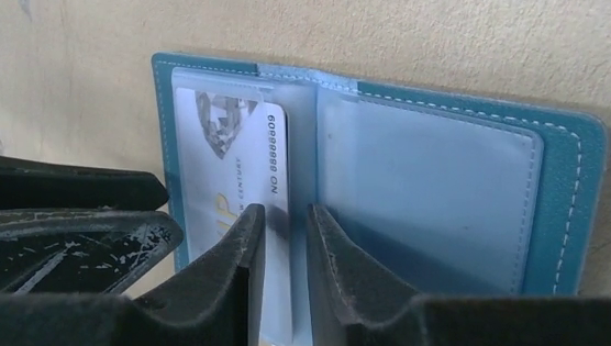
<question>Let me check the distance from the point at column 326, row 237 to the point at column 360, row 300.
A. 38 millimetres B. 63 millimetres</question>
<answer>A.</answer>
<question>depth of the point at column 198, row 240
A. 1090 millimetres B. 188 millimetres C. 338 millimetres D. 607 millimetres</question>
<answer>B.</answer>
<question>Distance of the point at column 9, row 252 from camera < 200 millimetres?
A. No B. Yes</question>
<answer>B.</answer>
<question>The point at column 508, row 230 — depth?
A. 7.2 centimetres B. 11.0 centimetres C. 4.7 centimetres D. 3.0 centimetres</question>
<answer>B.</answer>
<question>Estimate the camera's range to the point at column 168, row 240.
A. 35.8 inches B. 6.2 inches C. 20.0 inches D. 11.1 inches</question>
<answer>B.</answer>
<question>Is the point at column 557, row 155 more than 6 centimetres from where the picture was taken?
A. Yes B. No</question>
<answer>A.</answer>
